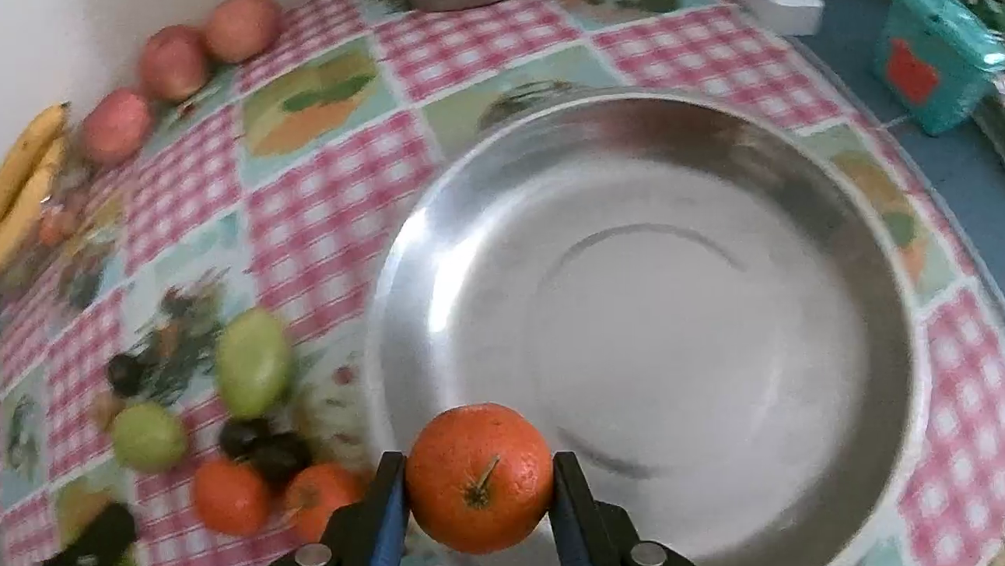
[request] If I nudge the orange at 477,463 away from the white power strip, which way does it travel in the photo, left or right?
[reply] Left.
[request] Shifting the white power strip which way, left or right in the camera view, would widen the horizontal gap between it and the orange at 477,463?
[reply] Right.
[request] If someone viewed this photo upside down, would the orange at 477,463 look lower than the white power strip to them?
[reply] No.
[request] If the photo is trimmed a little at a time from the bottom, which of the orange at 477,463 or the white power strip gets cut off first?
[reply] The orange.
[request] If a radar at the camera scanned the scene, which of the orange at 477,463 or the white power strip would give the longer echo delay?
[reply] The white power strip.
